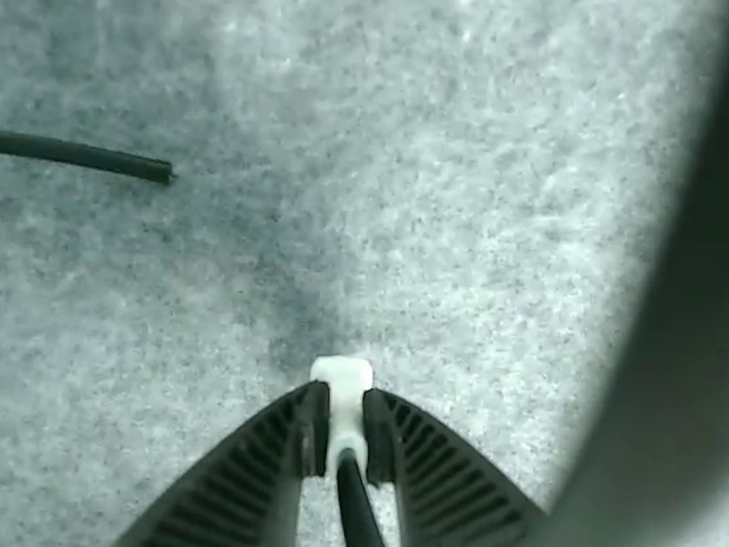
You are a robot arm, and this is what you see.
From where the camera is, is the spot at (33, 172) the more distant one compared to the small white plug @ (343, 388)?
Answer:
yes
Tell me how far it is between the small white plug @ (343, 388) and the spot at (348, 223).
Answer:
44 mm
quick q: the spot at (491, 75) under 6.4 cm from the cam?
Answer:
no
